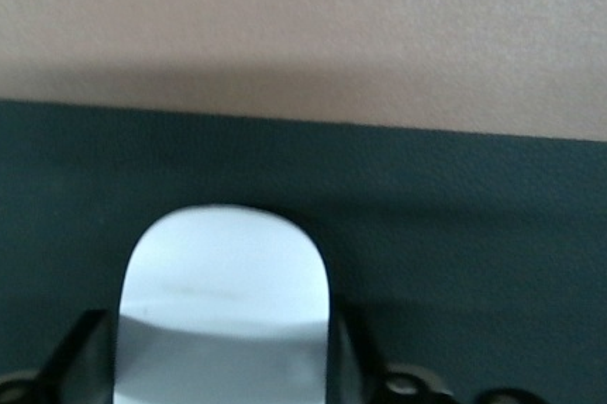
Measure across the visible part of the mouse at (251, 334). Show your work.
Real size ≈ 5.6 cm
Opposite edges: (117, 327), (328, 338)
Size in the image = √((328 − 117)² + (338 − 327)²) = 211 px
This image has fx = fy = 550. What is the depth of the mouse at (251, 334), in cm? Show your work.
Depth = focal length × real size / size in the image = 550 × 5.6 / 211 = 14.6 cm
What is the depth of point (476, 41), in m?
0.14
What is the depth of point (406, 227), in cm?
15.4
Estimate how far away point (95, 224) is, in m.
0.17
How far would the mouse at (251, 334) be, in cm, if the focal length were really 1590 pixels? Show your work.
Depth = focal length × real size / size in the image = 1590 × 5.6 / 211 = 42.2 cm
